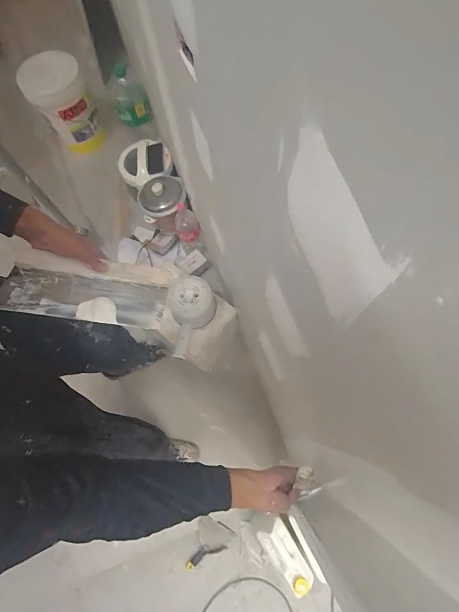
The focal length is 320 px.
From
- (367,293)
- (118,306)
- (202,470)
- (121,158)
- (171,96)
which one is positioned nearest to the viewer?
(367,293)

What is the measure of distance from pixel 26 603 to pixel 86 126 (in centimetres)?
211.1

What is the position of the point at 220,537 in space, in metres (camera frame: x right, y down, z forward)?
(-0.035, 0.854, 1.178)

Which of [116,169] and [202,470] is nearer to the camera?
[202,470]

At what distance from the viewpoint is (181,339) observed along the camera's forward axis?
1.11m

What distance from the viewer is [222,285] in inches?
59.20

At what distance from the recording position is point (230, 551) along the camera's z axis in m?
1.16

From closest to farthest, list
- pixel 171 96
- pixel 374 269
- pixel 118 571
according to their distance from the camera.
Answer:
pixel 374 269 → pixel 171 96 → pixel 118 571

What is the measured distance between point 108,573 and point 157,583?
185 mm

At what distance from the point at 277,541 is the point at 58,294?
100.3 centimetres

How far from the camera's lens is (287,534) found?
1032 mm

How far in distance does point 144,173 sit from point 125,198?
32.5cm

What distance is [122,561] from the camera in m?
1.17

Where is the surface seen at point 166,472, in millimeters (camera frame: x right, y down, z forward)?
(-99, 263, 505)

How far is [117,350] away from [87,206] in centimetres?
106.6

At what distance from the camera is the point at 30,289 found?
0.48 meters

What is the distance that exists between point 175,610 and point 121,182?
1.92m

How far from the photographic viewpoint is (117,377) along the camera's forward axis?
135.9cm

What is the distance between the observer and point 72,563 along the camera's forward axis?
1.16m

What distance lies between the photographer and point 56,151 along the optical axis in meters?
1.74

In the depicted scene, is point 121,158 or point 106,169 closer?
point 121,158

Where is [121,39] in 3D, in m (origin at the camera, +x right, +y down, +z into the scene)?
(-0.615, -1.519, 1.820)

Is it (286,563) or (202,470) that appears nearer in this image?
(202,470)
